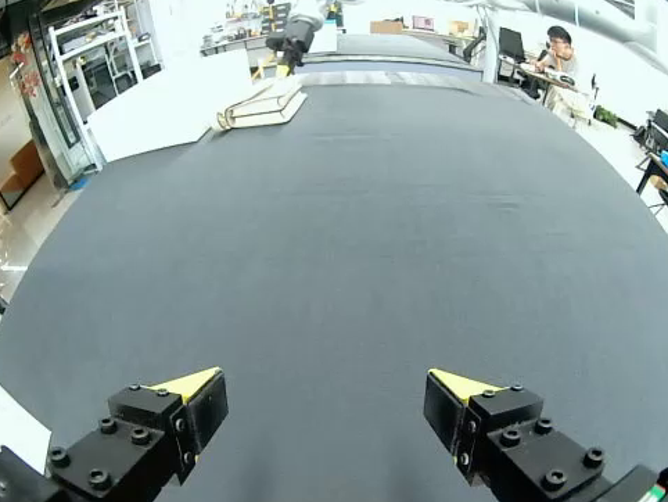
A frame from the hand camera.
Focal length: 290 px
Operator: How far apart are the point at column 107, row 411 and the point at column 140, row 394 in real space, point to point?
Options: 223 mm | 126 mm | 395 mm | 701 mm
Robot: 223 mm
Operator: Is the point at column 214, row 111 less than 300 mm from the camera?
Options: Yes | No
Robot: No
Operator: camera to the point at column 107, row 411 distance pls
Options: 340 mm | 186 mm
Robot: 186 mm
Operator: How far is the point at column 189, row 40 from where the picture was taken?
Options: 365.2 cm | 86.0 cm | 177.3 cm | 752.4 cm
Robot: 365.2 cm
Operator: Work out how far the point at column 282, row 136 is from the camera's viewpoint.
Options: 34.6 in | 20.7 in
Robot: 20.7 in
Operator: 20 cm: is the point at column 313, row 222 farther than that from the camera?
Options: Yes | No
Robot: Yes
